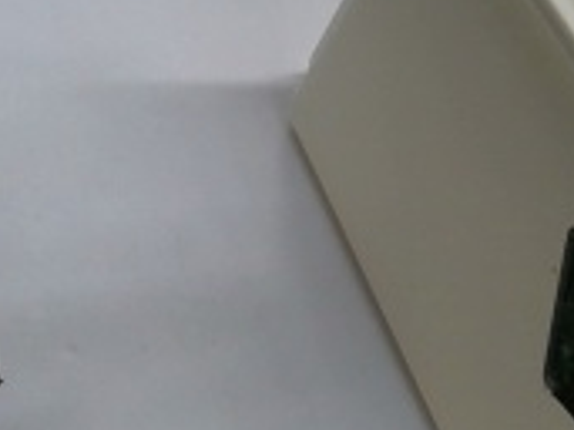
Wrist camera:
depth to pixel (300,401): 6.5 in
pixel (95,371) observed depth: 5.8 in
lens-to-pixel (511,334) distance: 5.9 in
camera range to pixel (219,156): 7.5 in
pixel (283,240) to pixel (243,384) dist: 1.6 in
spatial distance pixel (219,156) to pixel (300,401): 2.6 in
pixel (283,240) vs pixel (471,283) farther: pixel (283,240)
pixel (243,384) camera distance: 6.3 in
